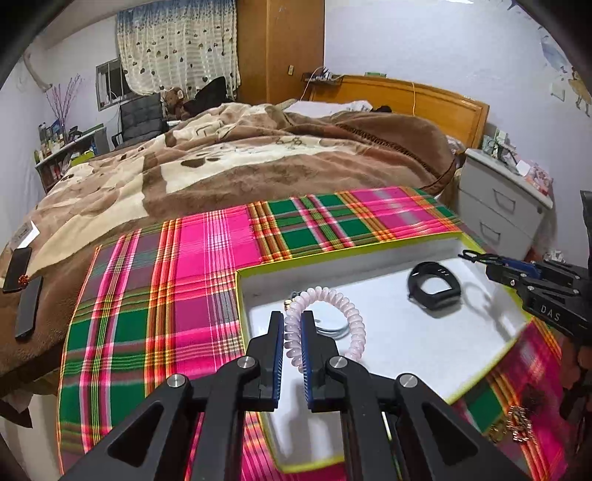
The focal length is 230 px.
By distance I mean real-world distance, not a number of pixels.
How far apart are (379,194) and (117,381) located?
445 millimetres

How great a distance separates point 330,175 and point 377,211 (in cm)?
28.5

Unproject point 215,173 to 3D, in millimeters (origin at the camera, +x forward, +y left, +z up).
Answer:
(556, 210, 229)

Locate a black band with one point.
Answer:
(435, 285)

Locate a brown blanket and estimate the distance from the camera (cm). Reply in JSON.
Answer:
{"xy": [259, 155], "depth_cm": 65.3}

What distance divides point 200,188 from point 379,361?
52.4cm

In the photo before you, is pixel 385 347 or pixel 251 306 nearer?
pixel 385 347

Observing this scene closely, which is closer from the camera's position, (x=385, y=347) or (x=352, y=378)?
(x=352, y=378)

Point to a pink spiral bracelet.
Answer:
(333, 300)

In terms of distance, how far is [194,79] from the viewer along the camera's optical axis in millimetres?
1658

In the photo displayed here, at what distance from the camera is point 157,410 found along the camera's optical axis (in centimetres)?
4.9

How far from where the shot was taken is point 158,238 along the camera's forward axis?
0.27 metres

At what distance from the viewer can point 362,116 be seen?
2.719 ft

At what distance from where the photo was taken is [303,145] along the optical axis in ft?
2.60

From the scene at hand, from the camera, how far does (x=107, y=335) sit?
0.16 metres

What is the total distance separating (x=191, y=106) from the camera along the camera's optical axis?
5.414ft

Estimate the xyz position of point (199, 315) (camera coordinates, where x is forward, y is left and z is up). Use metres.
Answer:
(0.186, 0.083, -0.051)

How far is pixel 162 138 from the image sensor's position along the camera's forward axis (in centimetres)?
86.0

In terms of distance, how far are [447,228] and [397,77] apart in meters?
1.42

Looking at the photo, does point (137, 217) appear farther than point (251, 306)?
Yes
